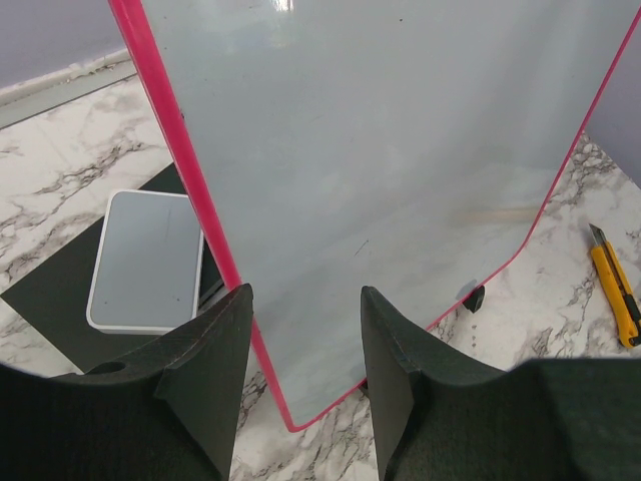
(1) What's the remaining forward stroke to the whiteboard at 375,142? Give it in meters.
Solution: 0.054 m from the fingertips.
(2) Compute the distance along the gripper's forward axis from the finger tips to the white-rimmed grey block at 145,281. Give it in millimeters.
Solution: 74 mm ahead.
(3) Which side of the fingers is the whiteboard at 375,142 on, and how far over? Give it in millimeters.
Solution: My estimate is 28 mm to the right.
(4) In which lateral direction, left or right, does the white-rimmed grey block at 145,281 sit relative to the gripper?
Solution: Going by the photo, left.
